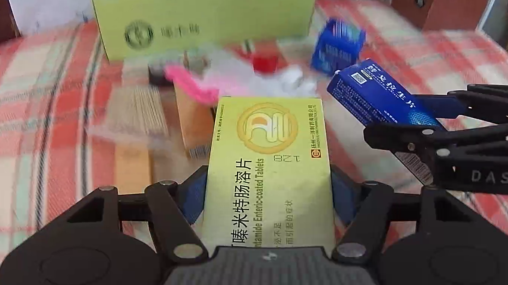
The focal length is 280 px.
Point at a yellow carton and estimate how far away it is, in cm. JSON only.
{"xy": [269, 196], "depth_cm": 12.9}
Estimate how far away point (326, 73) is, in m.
0.35
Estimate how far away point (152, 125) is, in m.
0.23
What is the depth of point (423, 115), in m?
0.19
